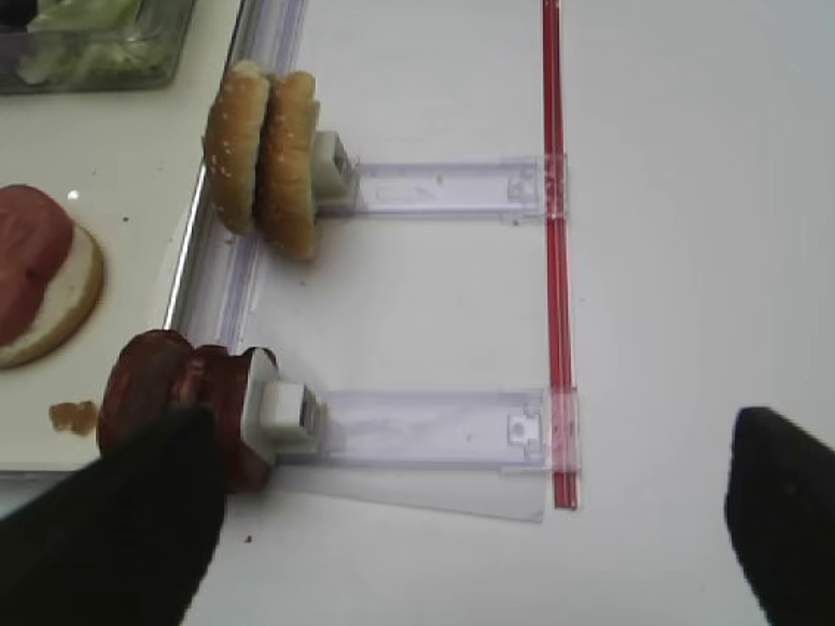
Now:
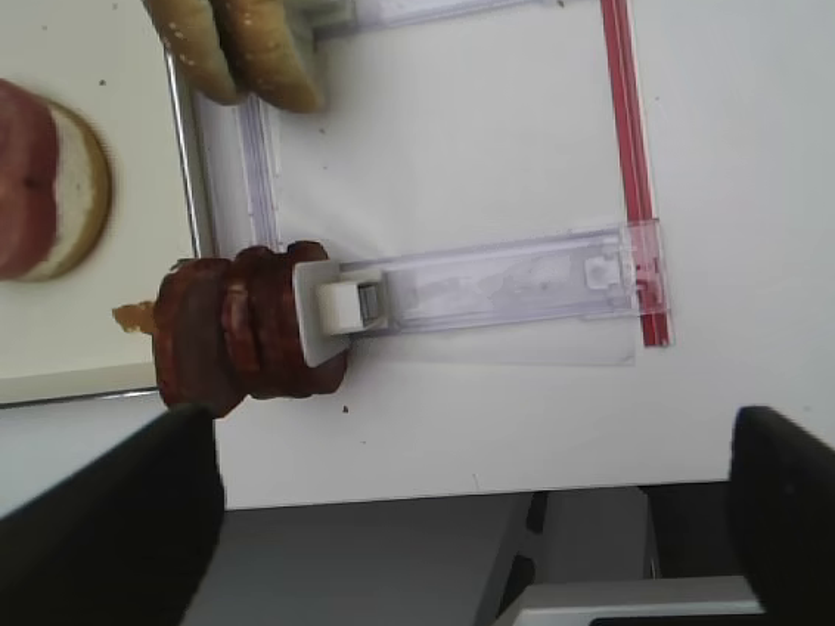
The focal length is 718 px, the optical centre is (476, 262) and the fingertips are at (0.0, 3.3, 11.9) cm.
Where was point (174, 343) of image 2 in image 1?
[129, 381]
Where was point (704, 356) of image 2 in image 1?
[609, 524]
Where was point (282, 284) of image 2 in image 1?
[238, 367]
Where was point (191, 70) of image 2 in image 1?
[223, 181]
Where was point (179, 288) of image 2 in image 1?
[148, 342]
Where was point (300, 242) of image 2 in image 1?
[258, 348]
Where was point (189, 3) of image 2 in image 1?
[245, 131]
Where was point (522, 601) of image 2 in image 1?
out of view
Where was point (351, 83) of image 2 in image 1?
[338, 252]
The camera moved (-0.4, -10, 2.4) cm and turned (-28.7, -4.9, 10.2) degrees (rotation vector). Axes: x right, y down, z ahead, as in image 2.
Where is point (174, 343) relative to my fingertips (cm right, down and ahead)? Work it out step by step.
Match in image 1: (129, 381)
Lens distortion: small
Without the rotation = (129, 381) rotated by (28.7, 4.9, -10.2) degrees = (189, 71)
Disparity in y = 71 - 343 = -272 px
Pixels from centre = 71 - 262 = -191 px
Depth = (focal length × move down - pixels from centre × move ahead) / disparity = (718 × (-10) - (-191) × 2.4) / (-272) = (-7180 - (-458.4)) / (-272) = -6721.6 / (-272) = 24.7 cm
Right of the camera = (x - centre x) × depth / focal length = (174 - 476) × 24.7 / 718 = -10.4 cm
Down from the camera = (y - centre y) × depth / focal length = (343 - 262) × 24.7 / 718 = 2.8 cm
From the fingertips = (right, down, depth) - fingertips = (-10.4, 2.8, 24.7) - (0.0, 3.3, 11.9) = (-10.4, -0.5, 12.8) cm
Is that point where the fingertips would close? no
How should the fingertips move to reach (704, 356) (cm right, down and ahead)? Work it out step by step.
Match in image 1: (609, 524)
Lens distortion: small
Without the rotation = (609, 524) rotated by (28.7, 4.9, -10.2) degrees = (679, 123)
Disparity in y = 123 - 356 = -233 px
Pixels from centre = 123 - 262 = -139 px
Depth = (focal length × move down - pixels from centre × move ahead) / disparity = (718 × (-10) - (-139) × 2.4) / (-233) = (-7180 - (-333.6)) / (-233) = -6846.4 / (-233) = 29.4 cm
Right of the camera = (x - centre x) × depth / focal length = (704 - 476) × 29.4 / 718 = 9.3 cm
Down from the camera = (y - centre y) × depth / focal length = (356 - 262) × 29.4 / 718 = 3.8 cm
From the fingertips = (right, down, depth) - fingertips = (9.3, 3.8, 29.4) - (0.0, 3.3, 11.9) = (9.3, 0.5, 17.5) cm
Is that point where the fingertips would close? no
